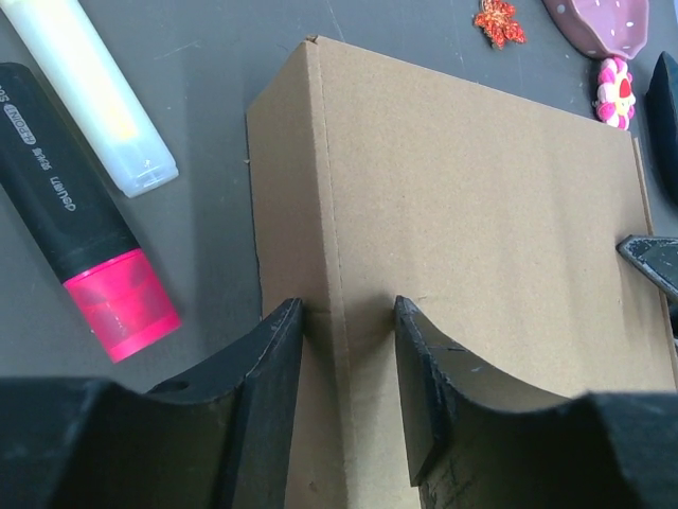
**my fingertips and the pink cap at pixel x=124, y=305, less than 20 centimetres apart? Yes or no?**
Yes

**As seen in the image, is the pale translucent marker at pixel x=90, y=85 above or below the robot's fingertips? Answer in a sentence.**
The pale translucent marker at pixel x=90, y=85 appears above the robot's fingertips in the image.

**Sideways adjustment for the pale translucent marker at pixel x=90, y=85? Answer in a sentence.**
The side offset from the fingertips to the pale translucent marker at pixel x=90, y=85 works out to 9.2 centimetres to the left.

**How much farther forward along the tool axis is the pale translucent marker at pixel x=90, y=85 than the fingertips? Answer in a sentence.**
In the gripper's forward direction, the gap from the tips to the pale translucent marker at pixel x=90, y=85 measures 5.8 centimetres.

